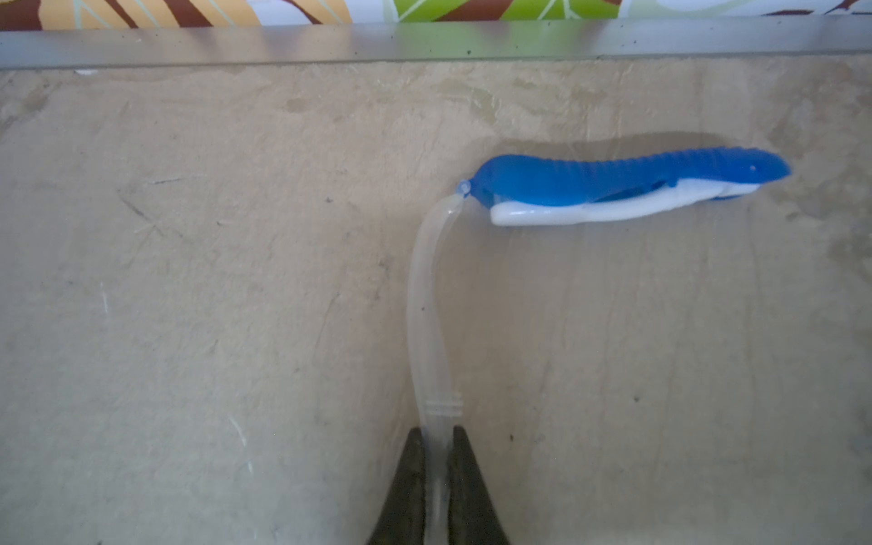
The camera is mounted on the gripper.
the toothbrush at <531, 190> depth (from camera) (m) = 0.097
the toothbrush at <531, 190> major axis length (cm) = 11.0
